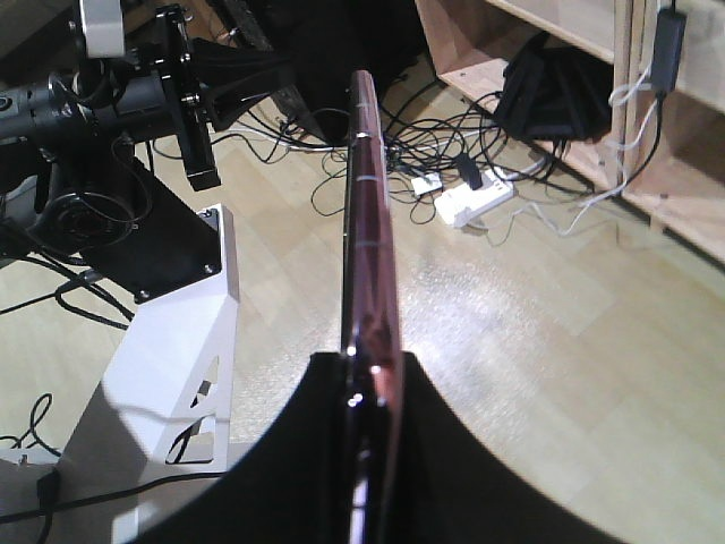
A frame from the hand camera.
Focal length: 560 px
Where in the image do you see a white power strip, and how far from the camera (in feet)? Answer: [476, 205], 4 feet
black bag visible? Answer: Yes.
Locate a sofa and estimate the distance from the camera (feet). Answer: I can't see the sofa here.
